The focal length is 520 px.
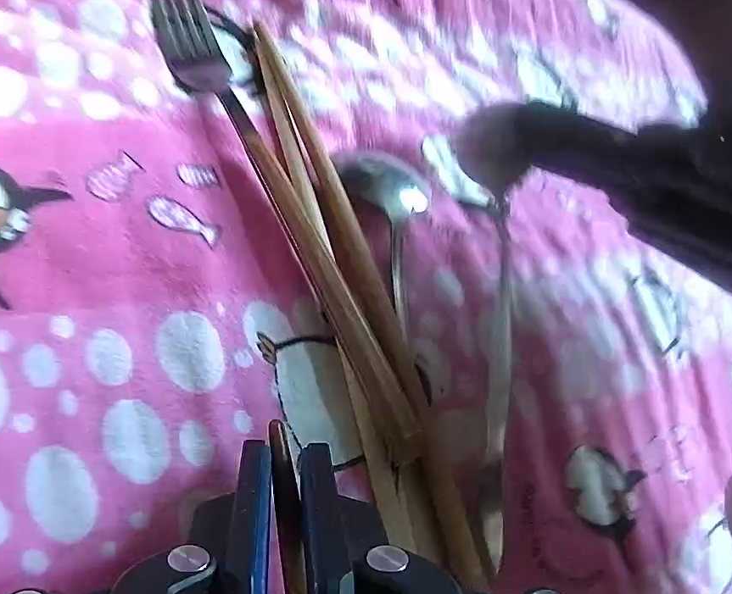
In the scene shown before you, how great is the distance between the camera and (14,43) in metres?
0.147

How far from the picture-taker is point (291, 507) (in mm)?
114

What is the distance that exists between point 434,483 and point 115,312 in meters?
0.106

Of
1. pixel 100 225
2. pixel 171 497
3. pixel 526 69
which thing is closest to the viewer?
pixel 171 497

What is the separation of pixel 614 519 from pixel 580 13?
0.307 metres

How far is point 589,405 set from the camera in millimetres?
195

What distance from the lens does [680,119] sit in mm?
351

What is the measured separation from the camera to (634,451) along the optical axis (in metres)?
0.196

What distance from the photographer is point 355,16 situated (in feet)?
0.733

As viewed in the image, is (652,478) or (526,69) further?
(526,69)

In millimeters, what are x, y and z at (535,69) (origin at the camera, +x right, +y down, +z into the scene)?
(104, -135, 279)

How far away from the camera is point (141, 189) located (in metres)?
0.151

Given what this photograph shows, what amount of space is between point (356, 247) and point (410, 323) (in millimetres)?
31

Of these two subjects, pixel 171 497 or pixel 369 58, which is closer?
pixel 171 497

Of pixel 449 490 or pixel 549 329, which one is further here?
pixel 549 329

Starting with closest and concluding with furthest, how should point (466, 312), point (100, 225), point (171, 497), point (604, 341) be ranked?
point (171, 497) < point (100, 225) < point (466, 312) < point (604, 341)

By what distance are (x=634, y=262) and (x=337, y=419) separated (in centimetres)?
19.4

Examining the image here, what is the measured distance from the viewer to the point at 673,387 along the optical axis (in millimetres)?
229

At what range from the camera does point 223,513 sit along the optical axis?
0.090 metres

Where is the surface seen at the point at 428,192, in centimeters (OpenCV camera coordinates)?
(2.6, -4.1, 20.5)

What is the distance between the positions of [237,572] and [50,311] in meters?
0.093

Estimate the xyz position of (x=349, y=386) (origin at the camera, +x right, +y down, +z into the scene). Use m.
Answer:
(-0.005, 0.027, 0.154)
